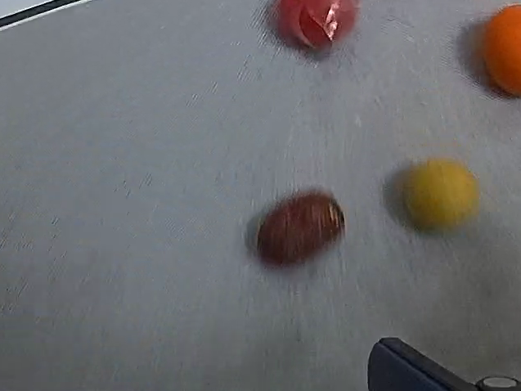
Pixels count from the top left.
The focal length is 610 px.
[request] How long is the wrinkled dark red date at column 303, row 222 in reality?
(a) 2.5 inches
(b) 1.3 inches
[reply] b
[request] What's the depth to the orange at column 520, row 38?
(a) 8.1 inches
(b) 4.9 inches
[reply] a
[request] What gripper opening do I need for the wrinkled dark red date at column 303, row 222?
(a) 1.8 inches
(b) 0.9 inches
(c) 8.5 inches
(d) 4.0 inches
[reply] b
